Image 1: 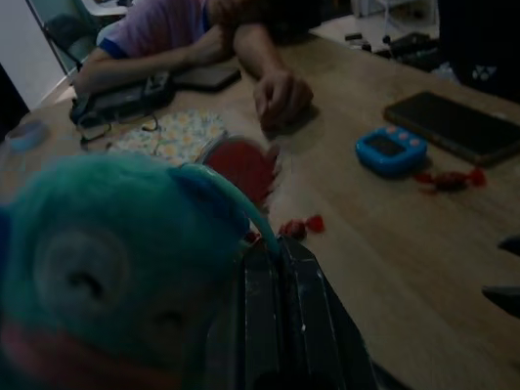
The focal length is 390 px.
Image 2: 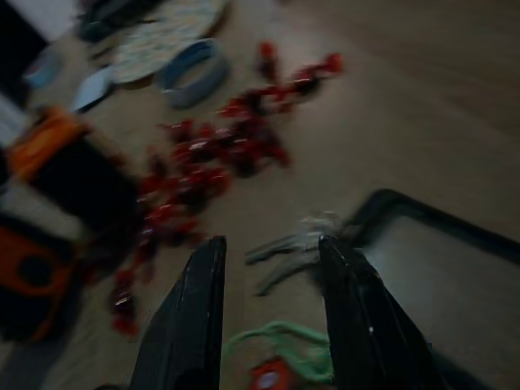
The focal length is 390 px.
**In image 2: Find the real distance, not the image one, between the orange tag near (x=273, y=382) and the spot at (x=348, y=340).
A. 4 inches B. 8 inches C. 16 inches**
A. 4 inches

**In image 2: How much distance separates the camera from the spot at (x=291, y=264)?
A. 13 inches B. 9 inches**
B. 9 inches

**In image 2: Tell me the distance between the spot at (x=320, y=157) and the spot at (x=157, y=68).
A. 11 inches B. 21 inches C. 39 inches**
A. 11 inches

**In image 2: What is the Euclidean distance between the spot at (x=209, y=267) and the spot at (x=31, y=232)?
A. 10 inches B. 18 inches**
A. 10 inches

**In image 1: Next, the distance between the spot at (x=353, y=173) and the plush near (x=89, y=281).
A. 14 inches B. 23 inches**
A. 14 inches

